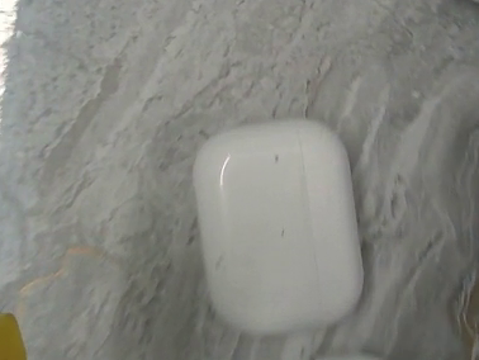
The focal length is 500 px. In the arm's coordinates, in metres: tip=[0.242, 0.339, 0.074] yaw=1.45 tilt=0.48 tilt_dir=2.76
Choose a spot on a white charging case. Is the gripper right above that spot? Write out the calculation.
White charging case: at (278, 223)
Where the gripper would land: (237, 278)
Gap right in the image ≈ 0.011 m
Gap up in the image ≈ 0.015 m
Image right, in the arm's axes = (cos(yaw), sin(yaw)) = (cos(1.45), sin(1.45)) = (0.121, 0.993)
Image up, in the arm's axes = (-sin(yaw), cos(yaw)) = (-0.993, 0.121)
Move = gap right × image right + gap up × image up = 0.011 × (0.121, 0.993) + 0.015 × (-0.993, 0.121) = (-0.014, 0.013) m
Goal = tip + move = (0.242, 0.339) + (-0.014, 0.013) = (0.228, 0.352) m
Distance to move = √((-0.014)² + 0.013²) = 0.019 m
Lined up (within 0.02 m)? 0.019 < 0.02, so yes
